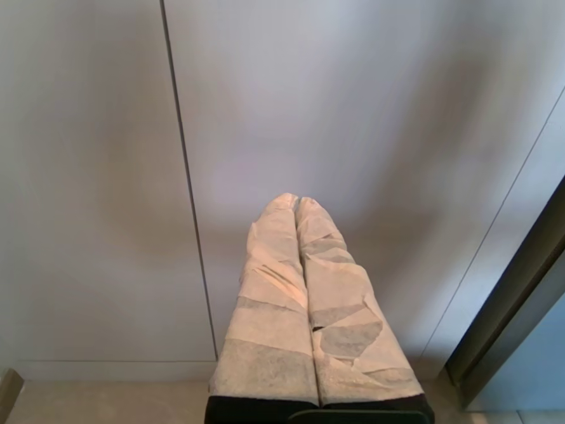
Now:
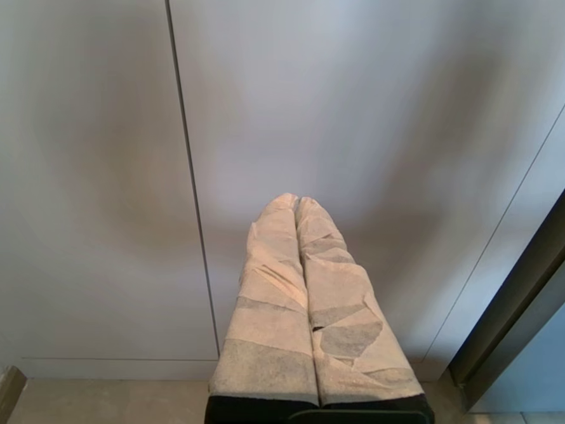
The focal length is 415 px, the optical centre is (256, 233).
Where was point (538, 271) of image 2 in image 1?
[532, 270]
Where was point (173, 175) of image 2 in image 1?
[170, 176]
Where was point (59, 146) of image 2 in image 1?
[56, 148]
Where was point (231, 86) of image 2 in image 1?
[226, 87]
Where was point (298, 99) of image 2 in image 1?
[293, 101]
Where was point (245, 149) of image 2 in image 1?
[241, 150]
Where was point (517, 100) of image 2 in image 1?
[509, 100]
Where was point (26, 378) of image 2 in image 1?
[24, 380]
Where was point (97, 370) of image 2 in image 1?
[95, 372]
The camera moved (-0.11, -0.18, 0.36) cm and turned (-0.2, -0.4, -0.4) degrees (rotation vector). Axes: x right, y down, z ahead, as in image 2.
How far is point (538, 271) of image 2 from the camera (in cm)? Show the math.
Match in image 1: (532, 270)
Lens distortion: small
Corrected for the turn = (532, 270) rotated by (0.2, 0.4, 0.4) degrees = (536, 271)
Parallax in x = 536 − 538 = -2 px, too small to triangulate
Depth ≈ 66.8 cm
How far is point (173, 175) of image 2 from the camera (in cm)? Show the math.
Match in image 1: (170, 176)
Lens distortion: small
Corrected for the turn = (170, 176) rotated by (0.2, 0.4, 0.4) degrees = (173, 174)
Parallax in y = 174 − 175 = -1 px, too small to triangulate
Depth ≈ 54.3 cm
